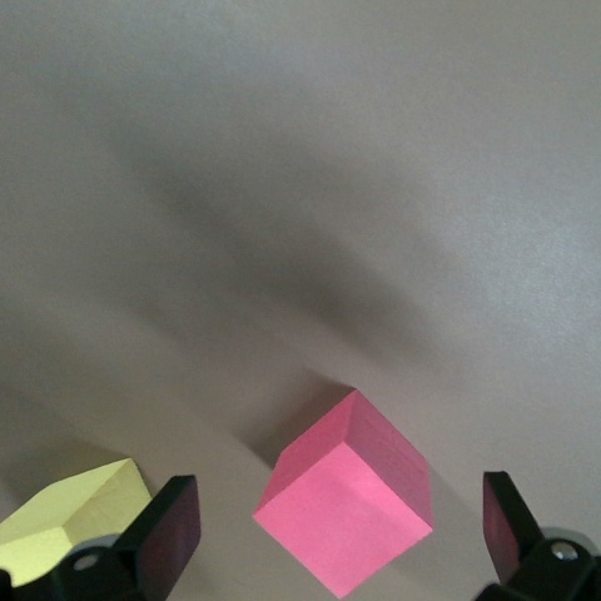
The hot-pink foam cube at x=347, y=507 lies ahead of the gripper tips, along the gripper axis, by 0.05 meters.
